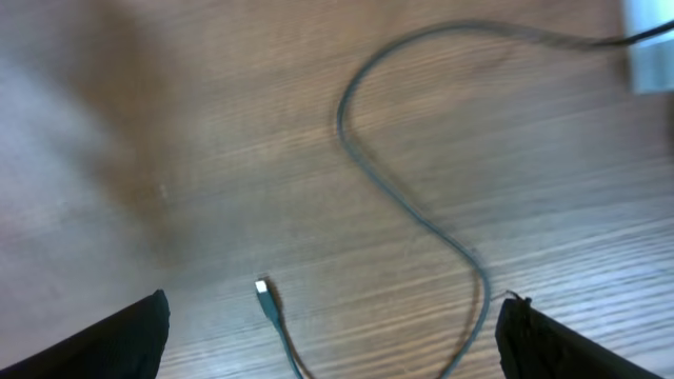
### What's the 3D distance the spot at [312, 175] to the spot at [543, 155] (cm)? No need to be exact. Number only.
16

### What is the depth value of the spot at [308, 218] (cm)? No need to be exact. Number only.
25

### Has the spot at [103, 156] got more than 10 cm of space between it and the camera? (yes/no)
Yes

